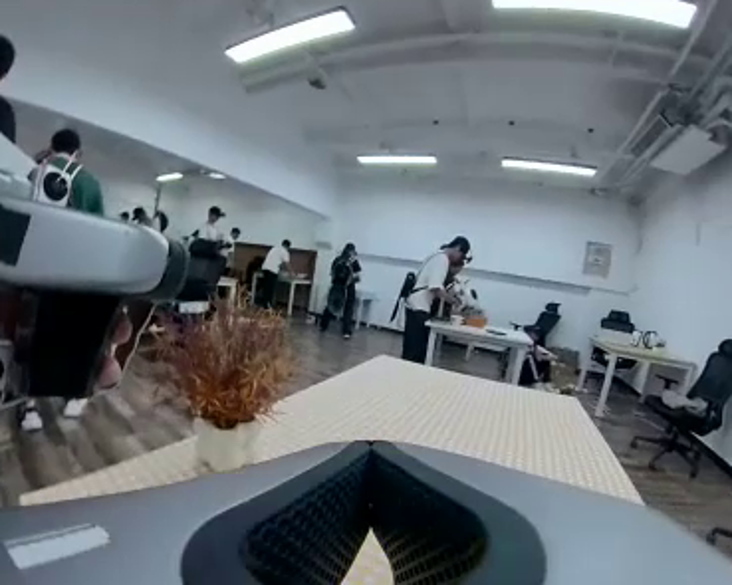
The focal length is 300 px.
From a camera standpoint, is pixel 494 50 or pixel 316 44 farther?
pixel 316 44

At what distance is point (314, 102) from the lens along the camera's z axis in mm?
3747

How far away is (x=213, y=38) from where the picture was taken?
2616mm

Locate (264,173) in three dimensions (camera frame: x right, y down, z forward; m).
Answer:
(-1.461, -1.706, 4.011)

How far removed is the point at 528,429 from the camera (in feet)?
2.28

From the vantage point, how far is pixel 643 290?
3.43m

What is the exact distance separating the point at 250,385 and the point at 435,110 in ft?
13.72

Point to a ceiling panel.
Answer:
(594, 2)

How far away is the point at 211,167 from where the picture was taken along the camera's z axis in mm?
3233

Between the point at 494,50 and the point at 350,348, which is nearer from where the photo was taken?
the point at 494,50

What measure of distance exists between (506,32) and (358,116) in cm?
239.8

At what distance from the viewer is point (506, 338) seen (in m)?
2.27

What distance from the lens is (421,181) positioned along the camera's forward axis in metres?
5.22

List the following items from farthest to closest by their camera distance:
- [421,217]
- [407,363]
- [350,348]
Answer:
[421,217] → [350,348] → [407,363]

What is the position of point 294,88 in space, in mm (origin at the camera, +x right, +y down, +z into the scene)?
(-966, -2721, 3470)

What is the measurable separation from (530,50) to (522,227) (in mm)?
2971

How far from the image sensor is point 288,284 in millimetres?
5855

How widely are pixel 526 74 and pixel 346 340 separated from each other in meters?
4.09
